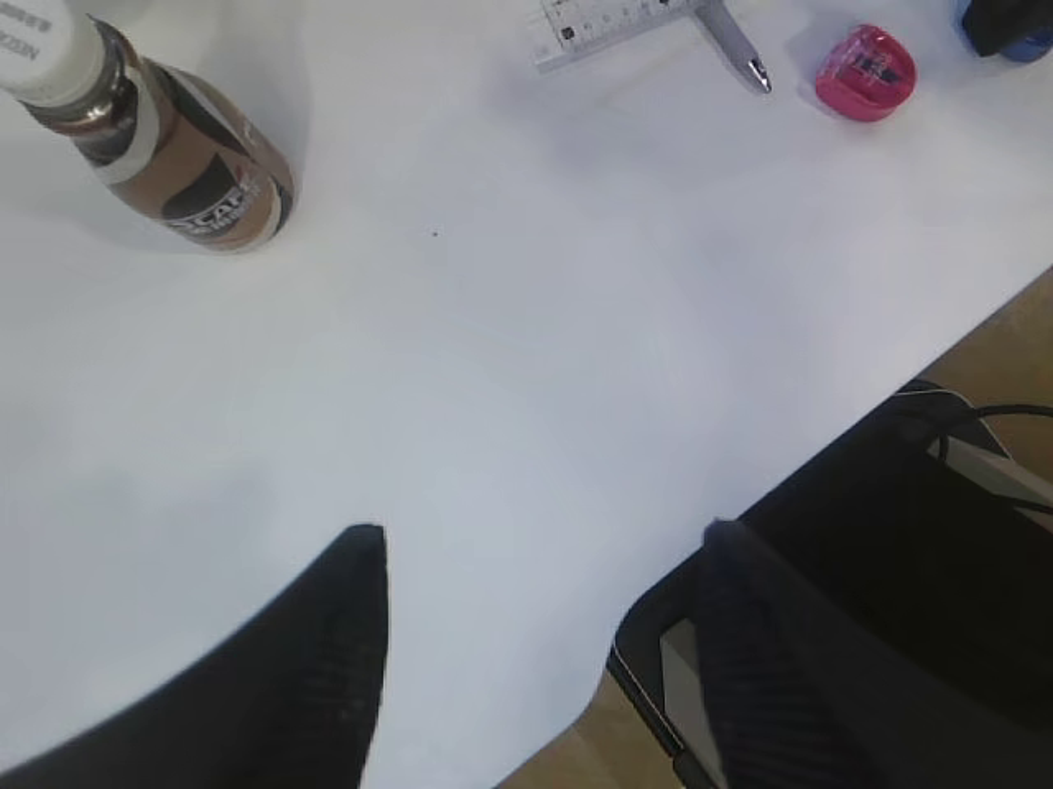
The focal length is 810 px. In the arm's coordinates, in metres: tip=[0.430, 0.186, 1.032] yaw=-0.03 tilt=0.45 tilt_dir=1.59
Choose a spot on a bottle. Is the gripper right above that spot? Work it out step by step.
Bottle: pixel (173, 148)
Where the gripper would land: (547, 478)
Error right in the image: about -0.132 m
Error up in the image: about 0.121 m
Image right, in the arm's axes = (cos(yaw), sin(yaw)) = (cos(-0.03), sin(-0.03)) = (1.000, -0.030)
Image up, in the arm's axes = (-sin(yaw), cos(yaw)) = (0.030, 1.000)
Move = error right * image right + error up * image up = -0.132 * (1.000, -0.030) + 0.121 * (0.030, 1.000) = (-0.128, 0.125) m
New position = tip + move = (0.430, 0.186) + (-0.128, 0.125) = (0.302, 0.311) m
Distance to move = sqrt((-0.128)^2 + 0.125^2) = 0.179 m
Lined up (within 0.02 m)? 0.179 >= 0.02, so no
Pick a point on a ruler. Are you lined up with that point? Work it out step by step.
Ruler: pixel (568, 32)
Where the gripper would land: (547, 478)
Error right in the image: about 0.008 m
Error up in the image: about 0.217 m
Image right, in the arm's axes = (cos(yaw), sin(yaw)) = (cos(-0.03), sin(-0.03)) = (1.000, -0.030)
Image up, in the arm's axes = (-sin(yaw), cos(yaw)) = (0.030, 1.000)
Move = error right * image right + error up * image up = 0.008 * (1.000, -0.030) + 0.217 * (0.030, 1.000) = (0.015, 0.217) m
New position = tip + move = (0.430, 0.186) + (0.015, 0.217) = (0.445, 0.403) m
Distance to move = sqrt(0.015^2 + 0.217^2) = 0.218 m
Lined up (within 0.02 m)? 0.218 >= 0.02, so no
